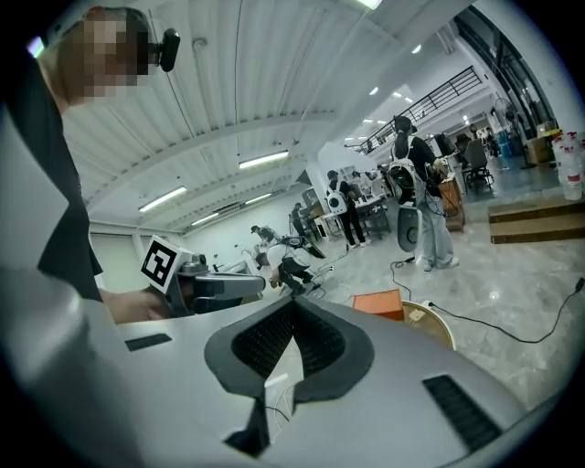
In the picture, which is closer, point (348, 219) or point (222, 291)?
point (222, 291)

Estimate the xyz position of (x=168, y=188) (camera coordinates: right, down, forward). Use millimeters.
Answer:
(-2912, -933, 2539)

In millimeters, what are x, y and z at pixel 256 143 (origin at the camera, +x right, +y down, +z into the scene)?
(-777, -1854, 2667)

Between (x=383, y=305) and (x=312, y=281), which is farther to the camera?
(x=312, y=281)

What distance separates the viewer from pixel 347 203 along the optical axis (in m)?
2.498

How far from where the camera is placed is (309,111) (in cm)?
223.4

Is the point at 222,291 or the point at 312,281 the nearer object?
the point at 222,291

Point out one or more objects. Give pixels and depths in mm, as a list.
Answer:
- orange box (378, 303): 562 mm

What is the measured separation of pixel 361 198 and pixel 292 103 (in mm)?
2375

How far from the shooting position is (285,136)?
2847 millimetres

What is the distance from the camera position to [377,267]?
1.689m

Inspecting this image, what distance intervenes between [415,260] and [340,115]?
10.180 ft

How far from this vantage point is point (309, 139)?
10.906 feet

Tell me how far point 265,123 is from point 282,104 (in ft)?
1.462

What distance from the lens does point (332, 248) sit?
339.4cm

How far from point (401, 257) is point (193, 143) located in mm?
3522

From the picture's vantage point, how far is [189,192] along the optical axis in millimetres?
3269

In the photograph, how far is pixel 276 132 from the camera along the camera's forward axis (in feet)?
8.507
